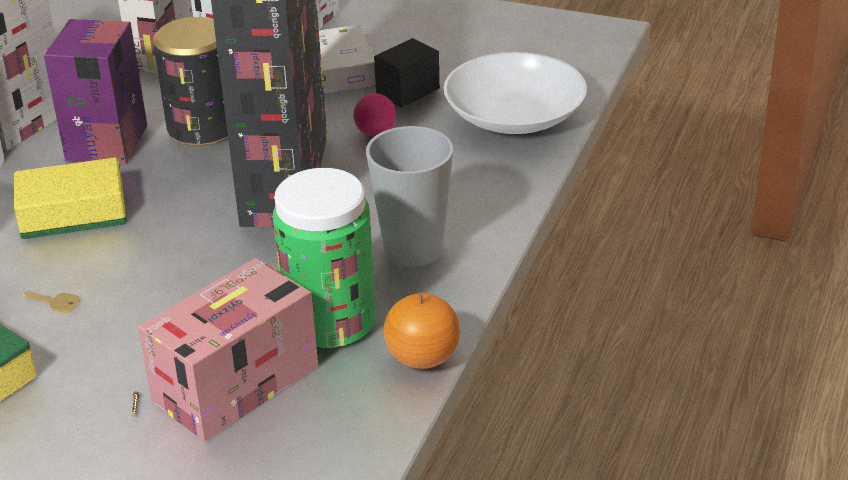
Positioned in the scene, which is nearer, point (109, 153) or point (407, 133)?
point (407, 133)

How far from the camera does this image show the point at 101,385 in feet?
3.971

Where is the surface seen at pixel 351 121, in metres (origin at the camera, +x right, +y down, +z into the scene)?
(-0.074, -0.121, 1.527)

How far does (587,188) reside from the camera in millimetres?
2524

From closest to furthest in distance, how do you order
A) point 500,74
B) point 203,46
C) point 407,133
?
1. point 407,133
2. point 203,46
3. point 500,74

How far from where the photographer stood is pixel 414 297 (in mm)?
1201

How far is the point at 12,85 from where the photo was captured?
147.7 centimetres

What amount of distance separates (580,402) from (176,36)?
899 millimetres

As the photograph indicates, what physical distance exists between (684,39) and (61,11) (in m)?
1.516

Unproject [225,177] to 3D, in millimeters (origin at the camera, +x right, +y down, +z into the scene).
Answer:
(-193, -61, 1450)

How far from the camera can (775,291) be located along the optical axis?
2.285 metres

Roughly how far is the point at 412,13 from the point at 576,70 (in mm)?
262

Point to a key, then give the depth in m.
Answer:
[57,302], 1.295 m

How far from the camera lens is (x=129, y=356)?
48.76 inches

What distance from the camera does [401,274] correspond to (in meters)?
1.318

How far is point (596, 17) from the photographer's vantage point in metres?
1.692

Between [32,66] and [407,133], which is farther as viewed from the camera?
[32,66]

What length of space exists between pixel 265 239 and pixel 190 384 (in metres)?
0.267

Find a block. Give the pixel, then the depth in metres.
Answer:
(407,72), 1.527 metres
